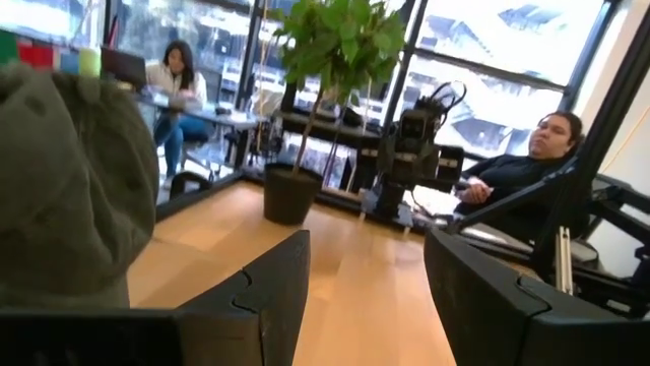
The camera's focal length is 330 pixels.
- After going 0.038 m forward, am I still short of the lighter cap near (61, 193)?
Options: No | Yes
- Yes
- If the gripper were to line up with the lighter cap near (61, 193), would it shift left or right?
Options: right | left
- left
